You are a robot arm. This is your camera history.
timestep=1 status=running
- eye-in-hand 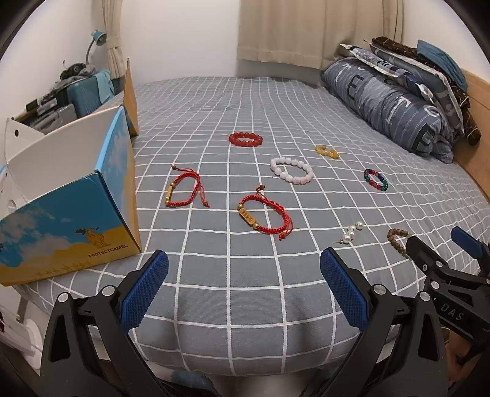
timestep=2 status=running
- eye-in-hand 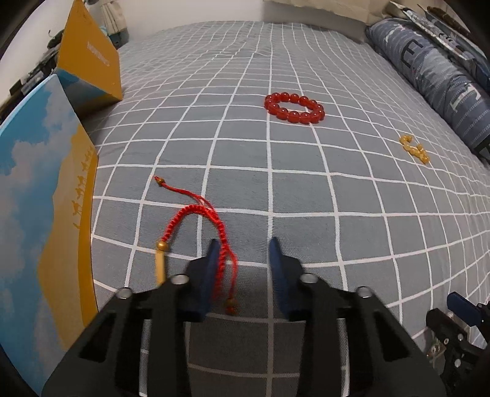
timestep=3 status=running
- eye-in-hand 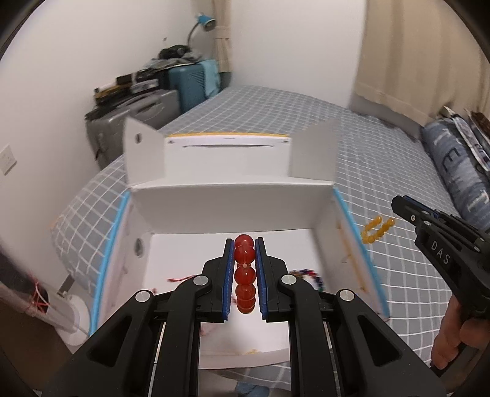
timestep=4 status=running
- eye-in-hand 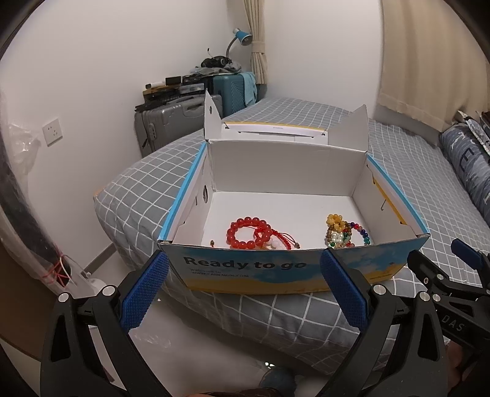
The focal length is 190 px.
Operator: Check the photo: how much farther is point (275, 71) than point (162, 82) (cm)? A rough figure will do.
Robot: 39 cm.
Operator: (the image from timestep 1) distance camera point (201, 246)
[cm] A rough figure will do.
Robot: 20 cm.
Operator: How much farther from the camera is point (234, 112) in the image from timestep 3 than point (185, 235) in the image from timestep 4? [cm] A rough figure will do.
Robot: 63 cm.
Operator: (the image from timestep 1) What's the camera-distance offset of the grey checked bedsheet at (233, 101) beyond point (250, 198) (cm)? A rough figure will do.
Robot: 50 cm.
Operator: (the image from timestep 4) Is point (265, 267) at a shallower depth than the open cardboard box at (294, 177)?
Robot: Yes.
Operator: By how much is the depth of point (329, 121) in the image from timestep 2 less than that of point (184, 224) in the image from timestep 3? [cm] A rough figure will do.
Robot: 13 cm.
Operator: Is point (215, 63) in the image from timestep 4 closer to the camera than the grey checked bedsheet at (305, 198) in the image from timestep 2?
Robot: No.
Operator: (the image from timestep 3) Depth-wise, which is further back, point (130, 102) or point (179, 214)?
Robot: Point (130, 102).
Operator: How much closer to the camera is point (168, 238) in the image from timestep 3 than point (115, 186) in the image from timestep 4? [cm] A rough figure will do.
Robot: 11 cm.
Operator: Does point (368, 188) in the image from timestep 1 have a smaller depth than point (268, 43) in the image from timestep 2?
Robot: Yes.
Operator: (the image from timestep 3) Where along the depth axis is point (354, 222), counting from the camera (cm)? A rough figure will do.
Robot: 24 cm.
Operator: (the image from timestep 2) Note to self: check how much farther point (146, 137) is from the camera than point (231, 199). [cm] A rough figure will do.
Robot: 4 cm.
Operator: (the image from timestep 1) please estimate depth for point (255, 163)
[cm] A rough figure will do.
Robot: 33 cm.
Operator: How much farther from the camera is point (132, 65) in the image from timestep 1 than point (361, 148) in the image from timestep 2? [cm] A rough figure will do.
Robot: 75 cm.
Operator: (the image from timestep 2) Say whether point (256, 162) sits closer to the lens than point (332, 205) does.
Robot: No.
